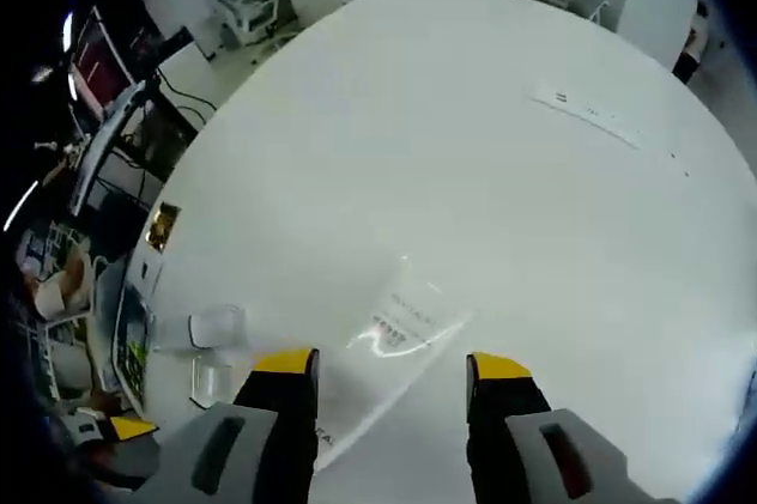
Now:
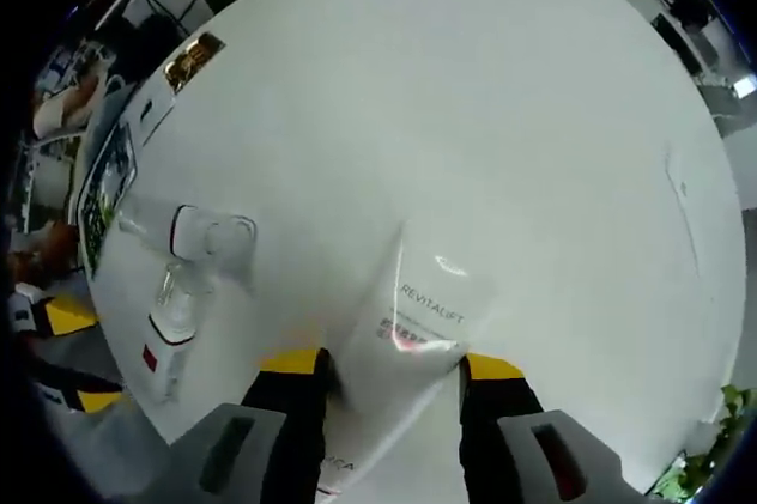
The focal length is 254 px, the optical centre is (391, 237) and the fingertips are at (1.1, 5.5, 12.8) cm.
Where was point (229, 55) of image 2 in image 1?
[190, 211]
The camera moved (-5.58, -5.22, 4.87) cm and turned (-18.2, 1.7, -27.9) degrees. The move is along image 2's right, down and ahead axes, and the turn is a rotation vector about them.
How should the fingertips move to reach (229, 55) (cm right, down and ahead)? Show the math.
Match in image 1: (190, 211)
Lens distortion: too large to triangulate
Depth by eye: about 13.8 cm
Right of the camera: about -13.6 cm
Down from the camera: about -15.3 cm
Offset = (right, down, depth) - fingertips = (-13.6, -15.3, 13.8) - (1.1, 5.5, 12.8) = (-14.7, -20.8, 1.0) cm
Between the fingers? no
